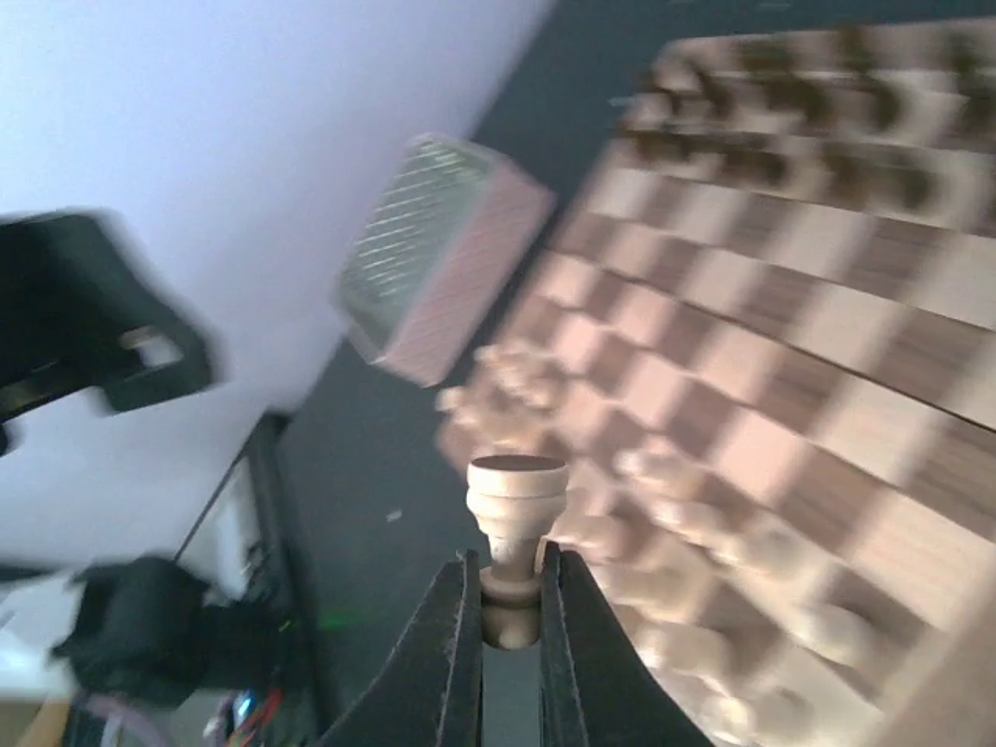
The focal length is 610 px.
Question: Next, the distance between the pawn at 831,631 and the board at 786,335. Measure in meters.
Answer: 0.111 meters.

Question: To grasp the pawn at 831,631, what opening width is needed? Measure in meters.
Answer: 0.016 meters.

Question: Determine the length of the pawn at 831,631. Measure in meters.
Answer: 0.024 meters.

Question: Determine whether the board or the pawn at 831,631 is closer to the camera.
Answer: The pawn.

